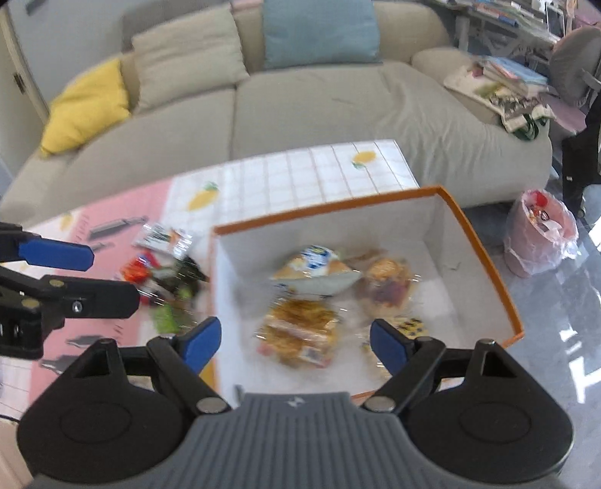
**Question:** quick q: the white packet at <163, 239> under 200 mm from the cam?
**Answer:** No

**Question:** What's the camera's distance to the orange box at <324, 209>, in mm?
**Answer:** 332 mm

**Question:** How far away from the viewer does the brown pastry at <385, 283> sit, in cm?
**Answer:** 31.8 cm

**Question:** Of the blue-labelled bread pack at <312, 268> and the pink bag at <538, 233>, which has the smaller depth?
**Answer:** The blue-labelled bread pack

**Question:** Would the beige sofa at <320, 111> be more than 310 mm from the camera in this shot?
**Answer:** Yes

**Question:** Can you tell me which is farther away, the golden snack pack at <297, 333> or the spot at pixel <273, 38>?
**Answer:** The spot at pixel <273, 38>

